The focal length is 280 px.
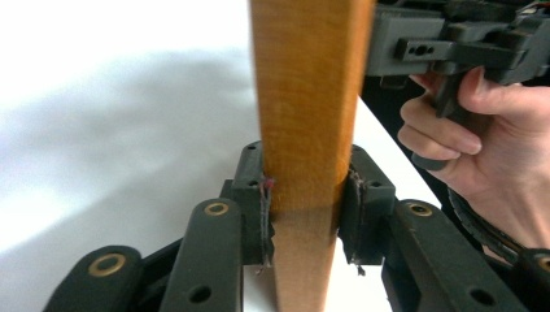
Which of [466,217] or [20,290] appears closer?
[20,290]

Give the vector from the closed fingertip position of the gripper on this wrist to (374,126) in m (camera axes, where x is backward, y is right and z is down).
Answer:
(-0.242, 0.116, -0.045)

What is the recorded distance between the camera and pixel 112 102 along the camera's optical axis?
15.5 cm

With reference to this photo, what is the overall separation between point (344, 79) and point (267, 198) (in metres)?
0.038

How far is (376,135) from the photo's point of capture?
34.8 cm

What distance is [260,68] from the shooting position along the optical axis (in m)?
0.067

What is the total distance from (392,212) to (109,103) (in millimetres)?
152

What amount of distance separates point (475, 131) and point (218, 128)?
17.6 centimetres

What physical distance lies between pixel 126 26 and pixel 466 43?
0.662ft

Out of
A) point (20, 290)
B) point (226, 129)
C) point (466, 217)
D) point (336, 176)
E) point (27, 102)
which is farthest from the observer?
point (466, 217)

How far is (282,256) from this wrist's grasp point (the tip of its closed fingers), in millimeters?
32

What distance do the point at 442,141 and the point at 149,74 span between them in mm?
198

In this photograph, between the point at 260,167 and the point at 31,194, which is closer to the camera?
the point at 260,167

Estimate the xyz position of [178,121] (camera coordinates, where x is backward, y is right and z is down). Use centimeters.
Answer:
(-17.6, -6.1, -2.2)

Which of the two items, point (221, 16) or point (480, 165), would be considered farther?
point (221, 16)

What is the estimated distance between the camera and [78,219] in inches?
4.71

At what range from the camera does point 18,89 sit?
0.425 ft

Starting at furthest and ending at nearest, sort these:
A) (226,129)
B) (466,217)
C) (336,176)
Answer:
1. (466,217)
2. (226,129)
3. (336,176)

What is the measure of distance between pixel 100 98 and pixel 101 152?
0.034 meters

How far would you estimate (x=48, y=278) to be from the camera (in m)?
0.105

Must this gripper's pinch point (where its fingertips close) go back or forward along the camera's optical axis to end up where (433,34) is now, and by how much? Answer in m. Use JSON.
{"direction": "forward", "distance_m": 0.020}

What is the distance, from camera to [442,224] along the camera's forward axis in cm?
6.6

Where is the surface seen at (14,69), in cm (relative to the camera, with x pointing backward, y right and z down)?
(-13.3, -12.3, -4.1)

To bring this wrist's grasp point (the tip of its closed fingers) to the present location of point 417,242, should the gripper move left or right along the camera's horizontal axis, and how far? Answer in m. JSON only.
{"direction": "right", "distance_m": 0.021}

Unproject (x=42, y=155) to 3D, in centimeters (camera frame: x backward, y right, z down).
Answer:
(-12.3, -10.2, 0.0)

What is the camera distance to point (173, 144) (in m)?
0.166

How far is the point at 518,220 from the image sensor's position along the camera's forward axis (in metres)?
0.213
